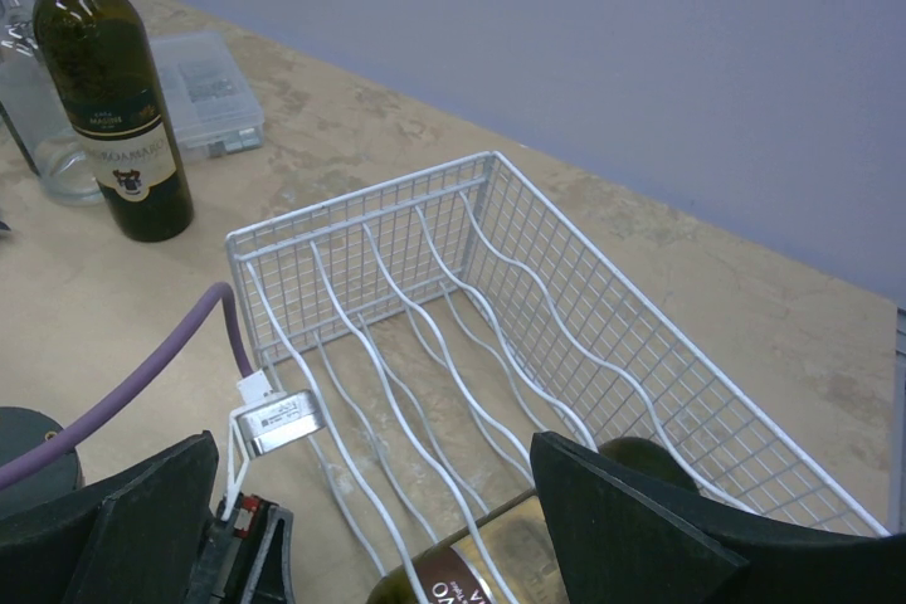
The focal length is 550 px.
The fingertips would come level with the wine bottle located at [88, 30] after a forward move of 32 cm.
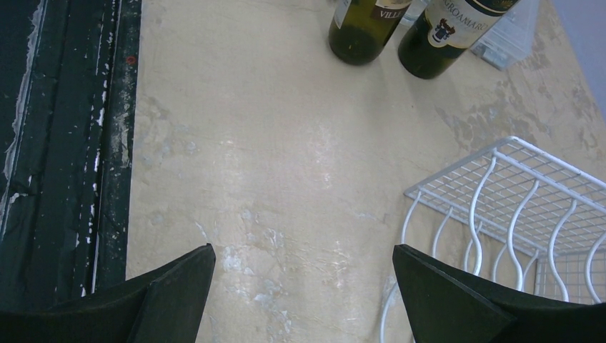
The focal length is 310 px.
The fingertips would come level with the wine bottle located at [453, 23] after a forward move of 28 cm.
